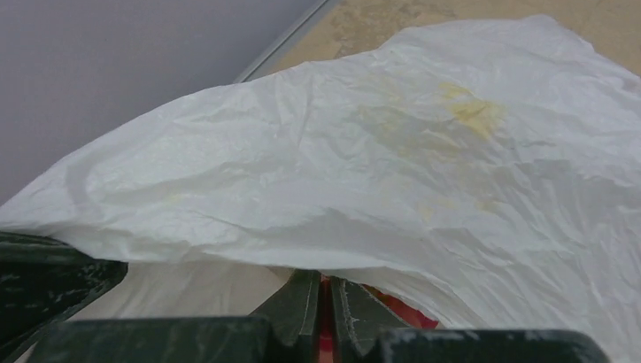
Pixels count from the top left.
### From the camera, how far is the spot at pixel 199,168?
approx. 11.2 centimetres

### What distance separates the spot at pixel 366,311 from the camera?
approx. 8.7 centimetres

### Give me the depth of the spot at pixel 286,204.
approx. 10.9 centimetres

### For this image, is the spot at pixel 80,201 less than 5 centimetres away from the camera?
no

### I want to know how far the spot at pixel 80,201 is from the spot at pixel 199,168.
approx. 3.2 centimetres

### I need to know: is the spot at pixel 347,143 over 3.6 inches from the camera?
yes

